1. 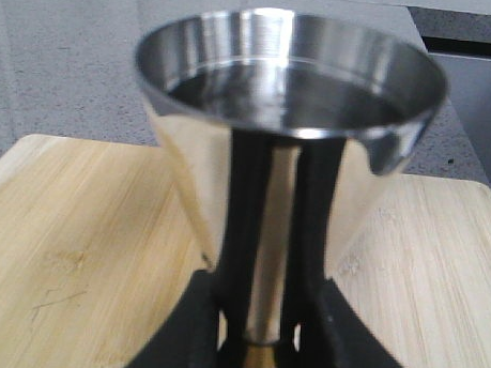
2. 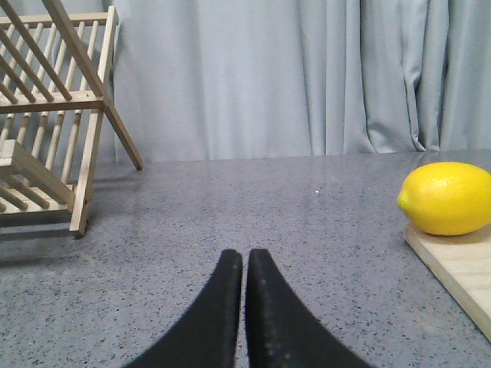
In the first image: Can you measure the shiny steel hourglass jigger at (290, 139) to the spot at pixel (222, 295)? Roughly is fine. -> 4 centimetres
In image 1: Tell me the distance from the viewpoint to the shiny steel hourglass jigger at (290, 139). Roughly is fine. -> 6 centimetres
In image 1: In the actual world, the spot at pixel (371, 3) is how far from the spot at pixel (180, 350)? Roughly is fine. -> 70 centimetres
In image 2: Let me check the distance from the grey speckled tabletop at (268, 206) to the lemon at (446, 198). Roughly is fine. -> 22 centimetres
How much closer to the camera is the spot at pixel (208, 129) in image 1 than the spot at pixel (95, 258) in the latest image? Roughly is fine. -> 32 centimetres
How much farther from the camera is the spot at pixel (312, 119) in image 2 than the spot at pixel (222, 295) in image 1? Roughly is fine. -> 63 centimetres
